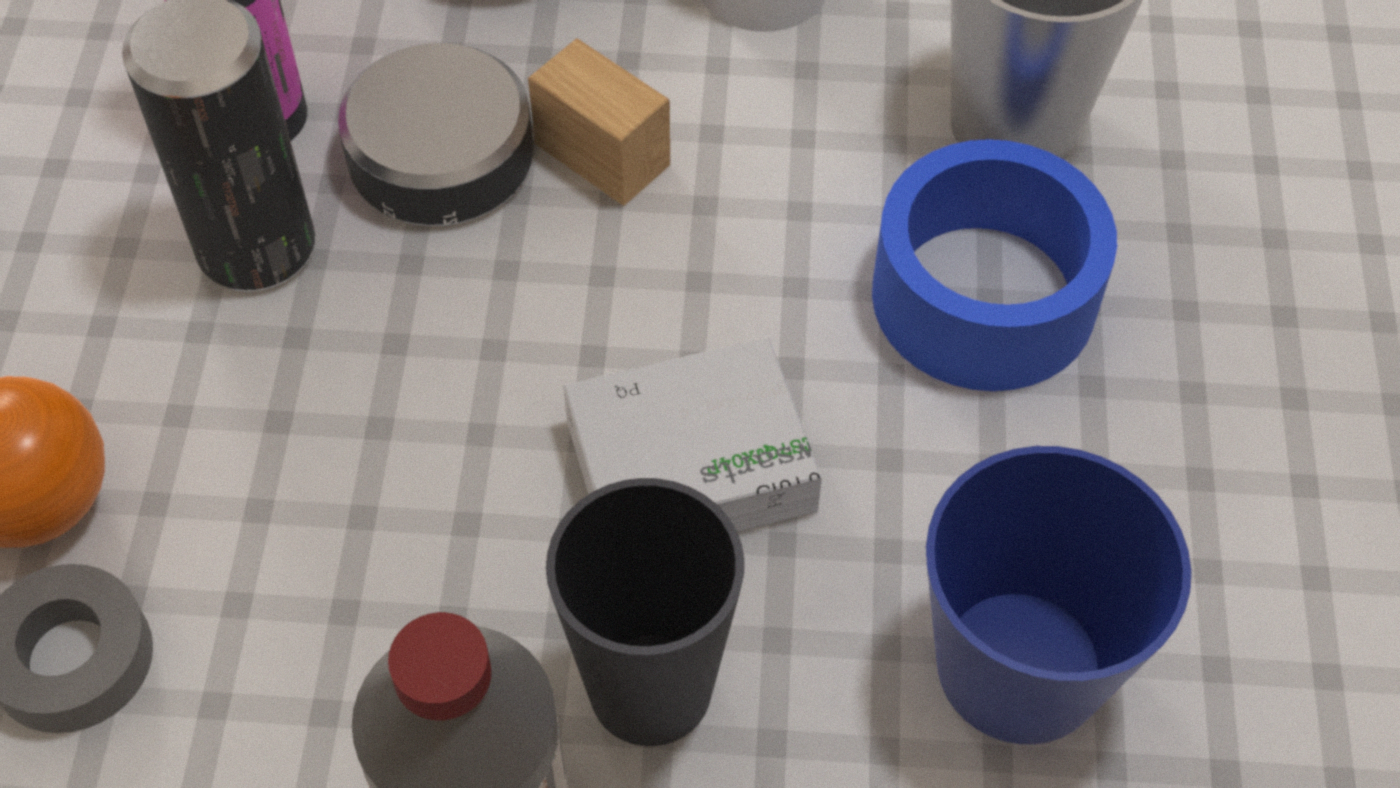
What depth does the camera see the surface at (x=1134, y=210) at?
A) 47.7 cm
B) 26.8 cm
C) 84.8 cm
Answer: C
depth of the block @ (x=600, y=121)
A) 81.5 cm
B) 151.7 cm
Answer: A
farther from camera: the can @ (x=436, y=134) or the surface at (x=274, y=768)?
A) the surface at (x=274, y=768)
B) the can @ (x=436, y=134)
Answer: B
What's the depth of the box @ (x=701, y=432) in this frame?
A) 146.6 cm
B) 75.0 cm
Answer: B
Roughly how far is the block @ (x=600, y=121) from the box @ (x=701, y=432) in the actual scene?
A) 15.5 cm
B) 22.6 cm
Answer: A
Please report the distance between the lens and the surface at (x=106, y=460).
A) 116.1 cm
B) 77.5 cm
Answer: B
For my depth test, please say which of the surface at (x=1284, y=781) and the surface at (x=503, y=184) is the farther object.
A) the surface at (x=503, y=184)
B) the surface at (x=1284, y=781)
Answer: A
